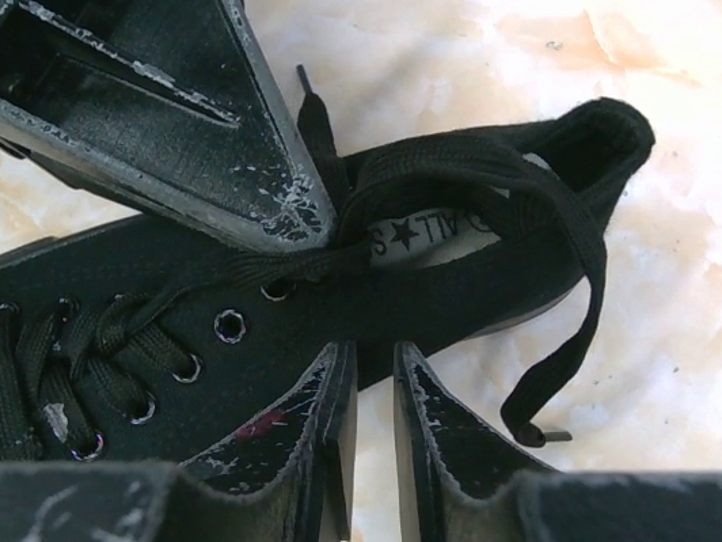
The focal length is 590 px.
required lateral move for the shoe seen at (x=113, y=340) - Left
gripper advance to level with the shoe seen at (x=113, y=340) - 0.6 cm
